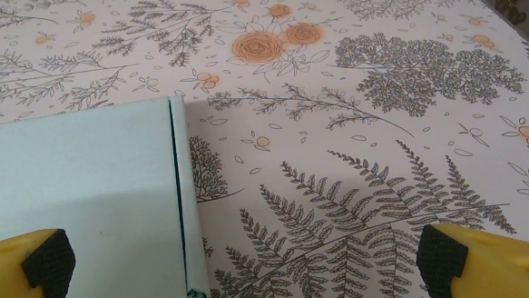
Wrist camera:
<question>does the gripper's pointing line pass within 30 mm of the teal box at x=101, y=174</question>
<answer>No</answer>
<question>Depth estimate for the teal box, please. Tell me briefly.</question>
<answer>152 mm or so.</answer>
